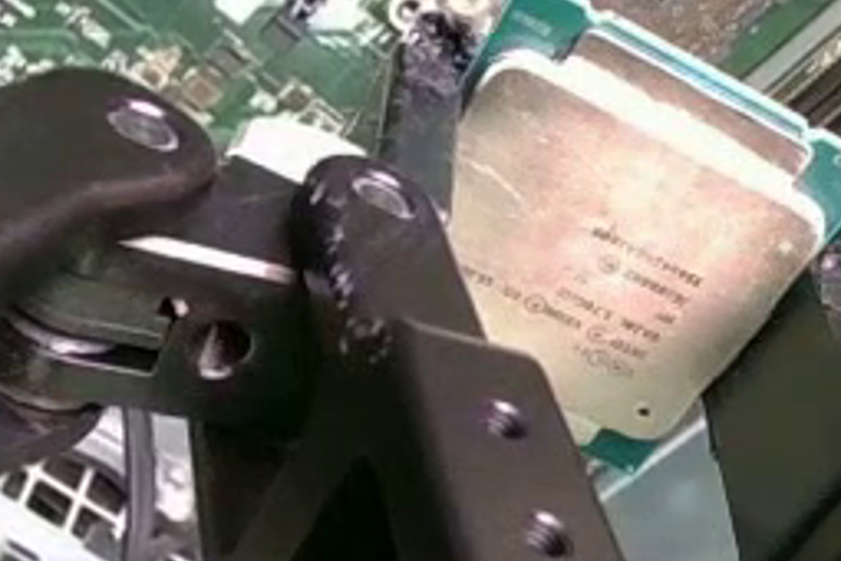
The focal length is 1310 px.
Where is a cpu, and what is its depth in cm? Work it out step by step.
Pixel: (628, 249)
Edges: (462, 101), (760, 325)
Size in the image = √((760 - 462)² + (325 - 101)²) = 373 px
Actual size ≈ 4.2 cm
Depth = focal length × actual size / size in the image = 1310 × 4.2 / 373 = 14.8 cm
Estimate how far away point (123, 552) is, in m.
0.268
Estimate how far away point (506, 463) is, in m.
0.084
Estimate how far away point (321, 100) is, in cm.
28.1
